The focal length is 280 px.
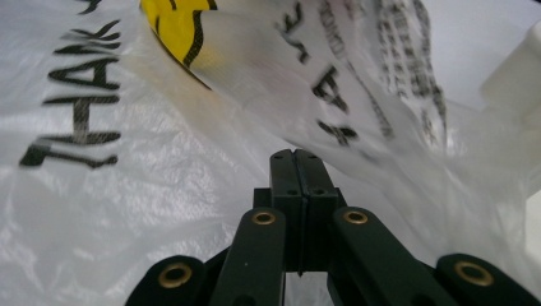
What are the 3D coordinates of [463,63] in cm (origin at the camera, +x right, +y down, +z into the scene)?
(15.1, -7.0, 21.4)

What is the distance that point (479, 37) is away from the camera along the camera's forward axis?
0.237 metres

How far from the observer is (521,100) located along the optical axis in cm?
9.4

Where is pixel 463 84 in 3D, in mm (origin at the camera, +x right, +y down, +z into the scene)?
(140, -49, 199)

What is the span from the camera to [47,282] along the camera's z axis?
4.18 inches

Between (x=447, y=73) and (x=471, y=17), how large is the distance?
0.103 m

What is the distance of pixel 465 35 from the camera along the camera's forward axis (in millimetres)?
238

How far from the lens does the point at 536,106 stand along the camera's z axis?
91mm

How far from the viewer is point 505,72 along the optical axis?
9.6 centimetres

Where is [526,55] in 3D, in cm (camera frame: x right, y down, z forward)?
(8.1, -3.1, 8.8)

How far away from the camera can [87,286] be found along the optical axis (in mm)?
103

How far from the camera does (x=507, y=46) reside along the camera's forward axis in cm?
23.4

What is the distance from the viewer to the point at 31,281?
10.4cm
